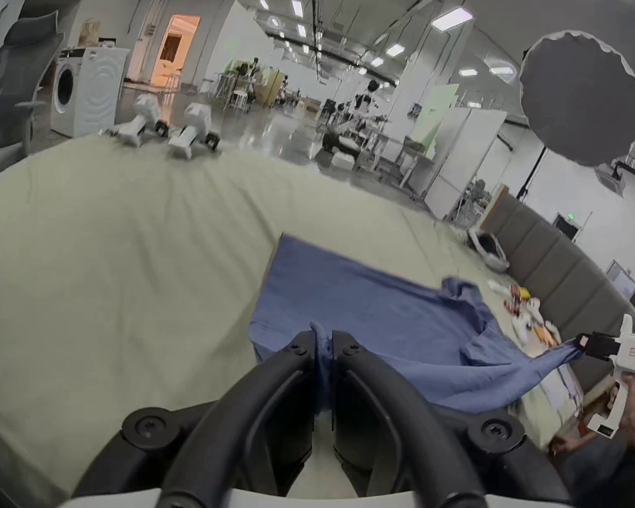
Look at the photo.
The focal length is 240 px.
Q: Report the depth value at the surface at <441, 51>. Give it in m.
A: Around 3.900 meters
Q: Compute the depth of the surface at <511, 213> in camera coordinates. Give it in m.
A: Around 0.986 meters
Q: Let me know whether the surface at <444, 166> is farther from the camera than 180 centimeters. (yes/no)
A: Yes
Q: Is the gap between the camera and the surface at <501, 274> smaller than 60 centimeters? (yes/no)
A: No
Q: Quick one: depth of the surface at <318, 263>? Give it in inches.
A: Around 18.4 inches
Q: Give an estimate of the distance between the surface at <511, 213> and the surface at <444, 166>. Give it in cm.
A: Around 256.7 centimeters
